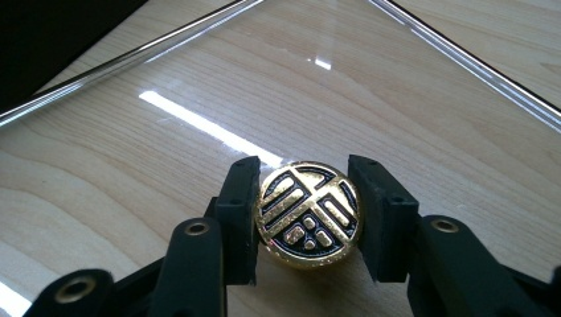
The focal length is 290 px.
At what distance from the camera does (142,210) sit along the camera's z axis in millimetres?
116

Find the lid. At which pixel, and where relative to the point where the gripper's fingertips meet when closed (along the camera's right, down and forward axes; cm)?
(199, 124), offset (-4.7, -2.2, 2.3)

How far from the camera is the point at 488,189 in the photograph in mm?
118

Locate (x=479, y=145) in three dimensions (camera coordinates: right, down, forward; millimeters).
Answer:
(89, -6, 128)

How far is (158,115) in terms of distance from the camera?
138 mm

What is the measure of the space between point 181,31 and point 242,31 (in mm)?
35

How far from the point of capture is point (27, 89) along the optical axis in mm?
142

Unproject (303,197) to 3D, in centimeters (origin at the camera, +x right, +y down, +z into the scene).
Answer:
(0.7, 1.1, 8.4)

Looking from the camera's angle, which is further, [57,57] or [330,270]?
[57,57]

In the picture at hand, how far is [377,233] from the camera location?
2.88 inches

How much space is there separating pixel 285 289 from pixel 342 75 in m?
0.104

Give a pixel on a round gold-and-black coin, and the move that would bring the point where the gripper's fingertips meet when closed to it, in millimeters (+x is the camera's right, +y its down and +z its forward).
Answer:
(307, 214), offset (-1, 10, -30)

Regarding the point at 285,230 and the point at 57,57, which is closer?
the point at 285,230

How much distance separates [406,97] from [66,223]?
160 mm

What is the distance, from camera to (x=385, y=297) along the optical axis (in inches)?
3.97

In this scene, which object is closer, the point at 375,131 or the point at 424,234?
the point at 424,234

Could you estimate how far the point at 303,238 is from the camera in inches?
3.13

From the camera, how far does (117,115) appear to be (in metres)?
0.138

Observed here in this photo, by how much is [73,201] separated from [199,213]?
53 mm
